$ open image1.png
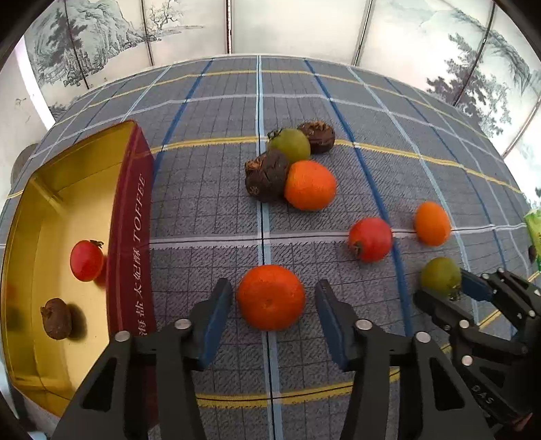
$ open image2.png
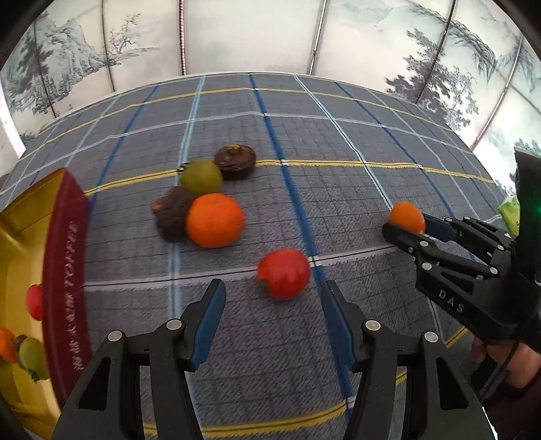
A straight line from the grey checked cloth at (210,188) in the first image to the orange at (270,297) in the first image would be 0.107 m long.
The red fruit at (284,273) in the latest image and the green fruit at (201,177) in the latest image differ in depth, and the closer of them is the red fruit.
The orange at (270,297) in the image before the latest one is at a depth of 0.101 m.
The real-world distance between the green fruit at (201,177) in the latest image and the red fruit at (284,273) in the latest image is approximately 0.093 m.
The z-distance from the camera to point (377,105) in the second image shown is 0.375 m.
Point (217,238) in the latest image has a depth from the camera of 0.134 m.
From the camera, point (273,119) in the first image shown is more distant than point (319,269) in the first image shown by 0.085 m.
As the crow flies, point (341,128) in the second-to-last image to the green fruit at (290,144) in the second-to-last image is 0.107 m.
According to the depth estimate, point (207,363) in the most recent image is 0.104 m from the camera.
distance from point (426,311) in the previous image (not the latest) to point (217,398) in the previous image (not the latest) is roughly 0.155 m
